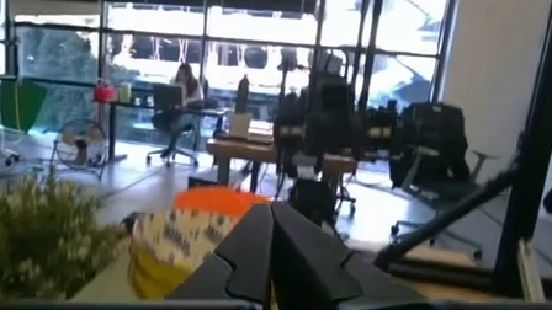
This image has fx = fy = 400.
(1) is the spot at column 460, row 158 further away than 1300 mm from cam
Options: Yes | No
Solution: Yes
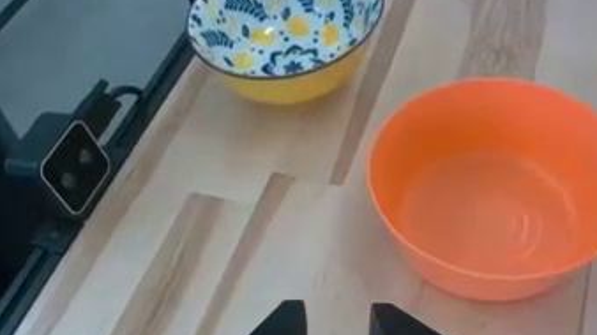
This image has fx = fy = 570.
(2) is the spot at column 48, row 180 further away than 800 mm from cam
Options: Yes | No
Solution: No
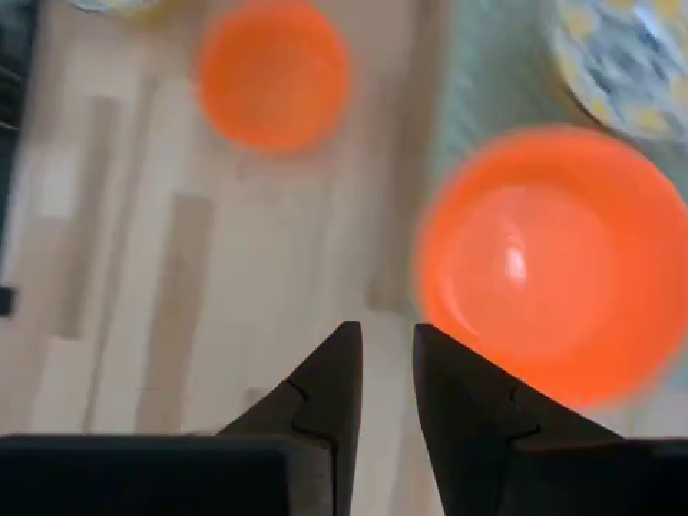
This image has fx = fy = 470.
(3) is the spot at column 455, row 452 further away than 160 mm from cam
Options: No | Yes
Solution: No
